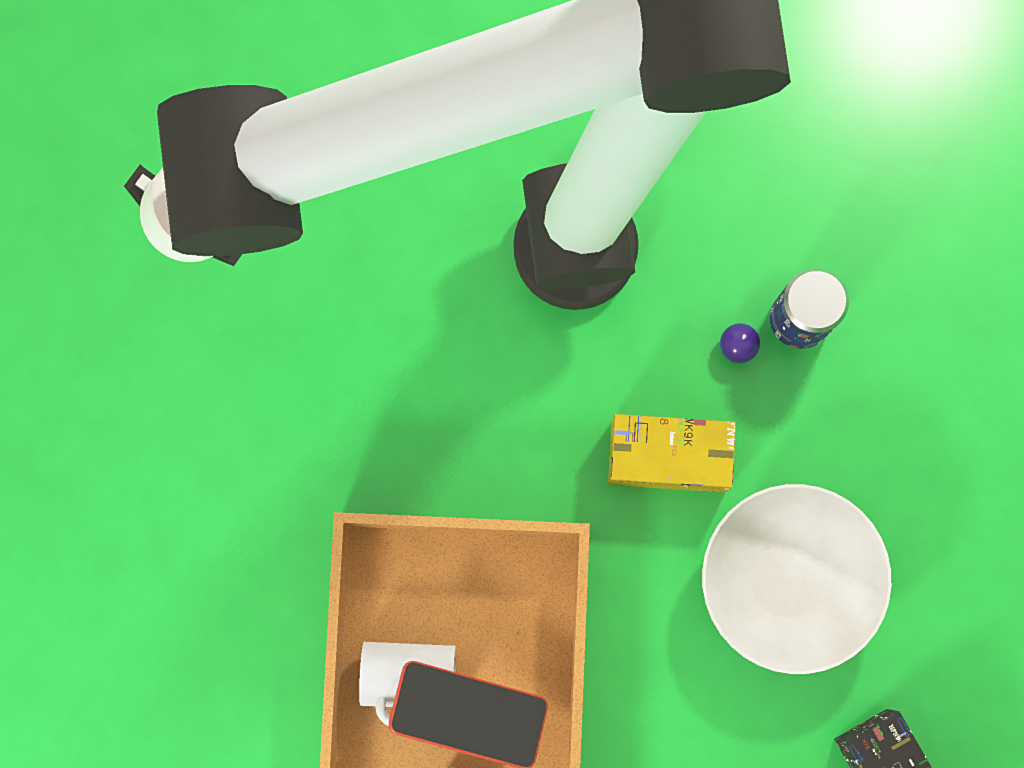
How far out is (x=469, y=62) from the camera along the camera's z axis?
4.610 feet

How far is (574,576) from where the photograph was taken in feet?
6.879

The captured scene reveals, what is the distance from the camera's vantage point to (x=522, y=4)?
7.146 feet

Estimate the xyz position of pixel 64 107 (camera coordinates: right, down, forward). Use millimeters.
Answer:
(-484, -299, 2165)

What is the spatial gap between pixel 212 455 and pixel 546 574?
1.229ft

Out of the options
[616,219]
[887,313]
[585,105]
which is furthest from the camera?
[887,313]

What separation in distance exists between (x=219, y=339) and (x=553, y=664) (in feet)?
1.619

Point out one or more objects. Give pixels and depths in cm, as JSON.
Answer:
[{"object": "phone", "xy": [468, 715], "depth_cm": 200.8}, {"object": "ball", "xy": [740, 343], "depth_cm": 208.7}]

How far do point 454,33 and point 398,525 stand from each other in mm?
544

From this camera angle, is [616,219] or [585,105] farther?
[616,219]

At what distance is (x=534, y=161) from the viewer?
2156mm

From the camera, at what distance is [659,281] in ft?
7.018

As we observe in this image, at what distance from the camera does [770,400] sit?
2.123 meters

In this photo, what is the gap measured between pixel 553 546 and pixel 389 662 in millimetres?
215

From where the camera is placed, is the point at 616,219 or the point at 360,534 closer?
the point at 616,219

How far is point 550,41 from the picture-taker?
1376 millimetres

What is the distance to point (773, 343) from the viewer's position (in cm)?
213.0

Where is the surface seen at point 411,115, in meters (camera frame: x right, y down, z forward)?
(-0.072, -0.191, 1.427)
